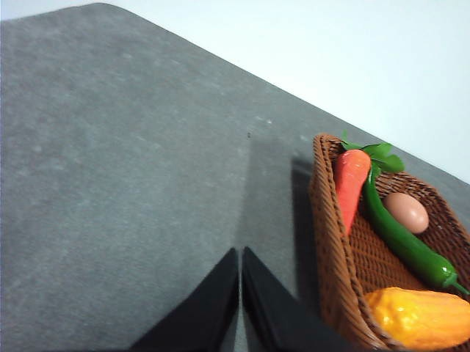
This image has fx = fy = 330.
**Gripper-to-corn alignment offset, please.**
right by 5.1 in and down by 4.2 in

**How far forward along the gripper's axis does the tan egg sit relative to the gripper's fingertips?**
about 10.5 in

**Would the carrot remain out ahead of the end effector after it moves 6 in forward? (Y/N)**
Y

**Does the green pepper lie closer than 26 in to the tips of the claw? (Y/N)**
Y

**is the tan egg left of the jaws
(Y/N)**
N

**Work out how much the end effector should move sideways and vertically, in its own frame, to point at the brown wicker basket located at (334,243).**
right by 2.8 in and down by 2.6 in

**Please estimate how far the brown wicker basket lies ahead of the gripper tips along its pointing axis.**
about 4.6 in

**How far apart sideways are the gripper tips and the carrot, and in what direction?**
right by 4.8 in

